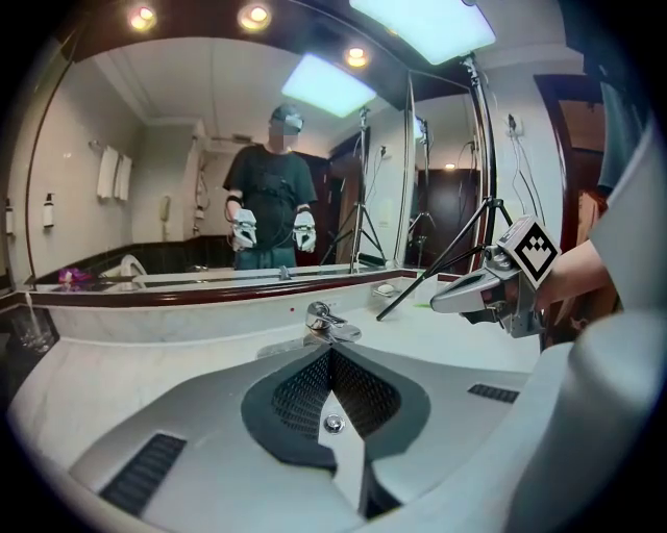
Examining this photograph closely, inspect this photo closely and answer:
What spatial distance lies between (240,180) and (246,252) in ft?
1.328

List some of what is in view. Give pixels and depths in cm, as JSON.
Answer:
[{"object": "faucet", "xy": [328, 325], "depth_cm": 31.8}]

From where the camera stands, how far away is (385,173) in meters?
0.998

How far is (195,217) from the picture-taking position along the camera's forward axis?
1592mm

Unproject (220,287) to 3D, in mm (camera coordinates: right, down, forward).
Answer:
(-245, 52, 304)

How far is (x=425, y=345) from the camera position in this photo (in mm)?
365

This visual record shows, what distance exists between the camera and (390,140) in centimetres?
93.8

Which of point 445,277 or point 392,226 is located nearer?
point 445,277

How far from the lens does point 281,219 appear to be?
0.892 m

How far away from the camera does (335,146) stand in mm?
1627

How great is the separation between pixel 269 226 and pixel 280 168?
351 mm

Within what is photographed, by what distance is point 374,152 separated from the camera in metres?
1.054

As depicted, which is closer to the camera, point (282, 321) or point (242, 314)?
point (242, 314)

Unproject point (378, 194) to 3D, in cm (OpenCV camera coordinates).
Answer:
(34.1, -50.5, 104.4)

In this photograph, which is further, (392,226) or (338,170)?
(338,170)

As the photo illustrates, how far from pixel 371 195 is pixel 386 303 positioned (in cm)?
82.7

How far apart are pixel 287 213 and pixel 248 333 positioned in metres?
0.733

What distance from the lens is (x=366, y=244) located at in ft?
3.844
